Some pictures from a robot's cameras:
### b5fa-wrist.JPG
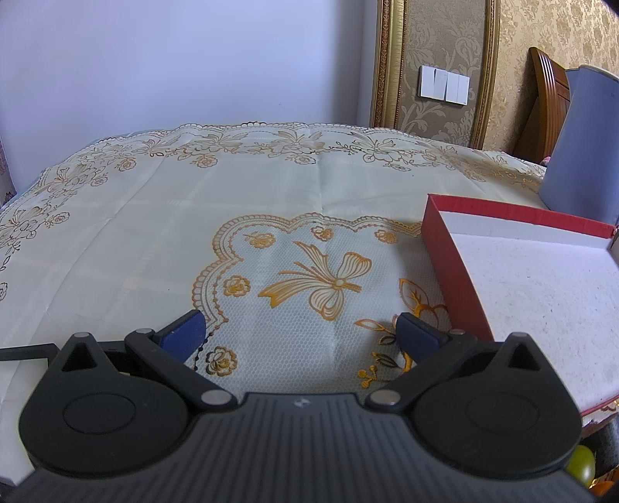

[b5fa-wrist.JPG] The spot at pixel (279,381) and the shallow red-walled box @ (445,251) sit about 13.5 cm from each other.
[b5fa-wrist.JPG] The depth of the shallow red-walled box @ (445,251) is 18.0 cm.
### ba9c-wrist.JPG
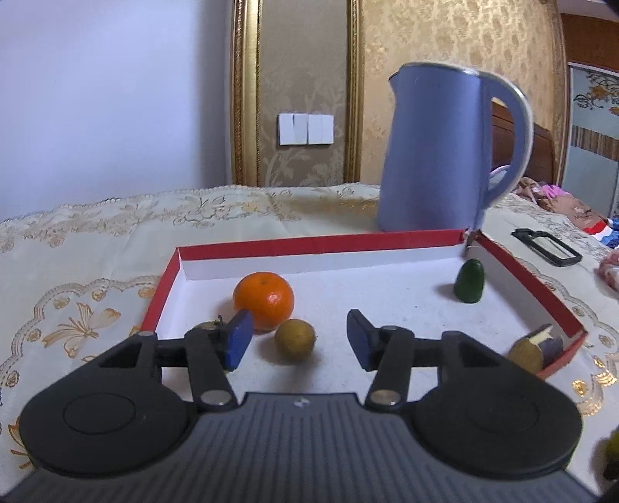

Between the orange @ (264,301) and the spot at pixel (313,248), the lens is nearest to the orange @ (264,301).
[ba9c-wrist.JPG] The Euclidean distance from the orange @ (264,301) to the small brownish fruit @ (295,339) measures 3.7 cm.
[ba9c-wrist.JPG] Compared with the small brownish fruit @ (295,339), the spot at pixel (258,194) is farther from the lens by 34.6 cm.
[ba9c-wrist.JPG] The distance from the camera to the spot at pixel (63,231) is 35.0 cm.
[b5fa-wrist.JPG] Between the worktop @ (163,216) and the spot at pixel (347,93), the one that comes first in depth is the worktop @ (163,216).
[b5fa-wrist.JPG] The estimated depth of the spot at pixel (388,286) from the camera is 18.3 cm.
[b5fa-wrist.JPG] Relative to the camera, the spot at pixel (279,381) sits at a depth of 13.0 cm.
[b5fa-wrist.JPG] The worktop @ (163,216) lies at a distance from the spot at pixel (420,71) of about 73.0 cm.
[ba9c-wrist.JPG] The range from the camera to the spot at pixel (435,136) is 29.3 cm.
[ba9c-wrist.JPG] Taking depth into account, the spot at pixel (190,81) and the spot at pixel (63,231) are 56.2 cm apart.
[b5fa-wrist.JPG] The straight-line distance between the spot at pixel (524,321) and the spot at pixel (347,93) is 75.0 cm.
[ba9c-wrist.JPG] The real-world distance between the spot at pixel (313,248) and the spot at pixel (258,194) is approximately 27.6 cm.
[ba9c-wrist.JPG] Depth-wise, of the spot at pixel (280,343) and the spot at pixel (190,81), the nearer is the spot at pixel (280,343).
